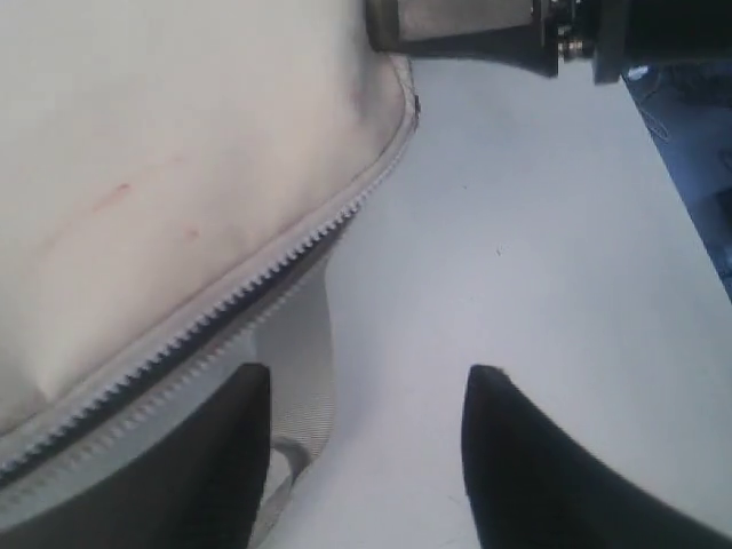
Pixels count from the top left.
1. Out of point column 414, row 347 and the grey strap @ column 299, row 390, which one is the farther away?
point column 414, row 347
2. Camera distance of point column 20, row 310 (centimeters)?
about 17.5 cm
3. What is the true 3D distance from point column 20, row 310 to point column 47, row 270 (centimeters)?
about 1.5 cm
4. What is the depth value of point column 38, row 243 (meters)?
about 0.186 m
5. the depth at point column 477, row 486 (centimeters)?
about 10.9 cm
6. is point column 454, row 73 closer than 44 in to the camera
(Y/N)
Y
